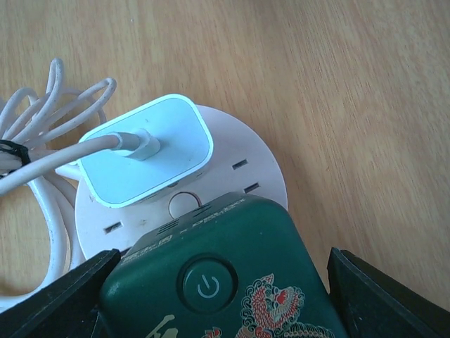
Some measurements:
[request] If you walked around to the far side and faced the camera, would the white charger plug @ <121, 177> be on your right or left relative to the socket strip @ <242, 165>?
[reply] right
[request] To help a person at the camera spot the white charger plug @ <121, 177>, should I tell them it's right or left of the socket strip @ <242, 165>?
[reply] left
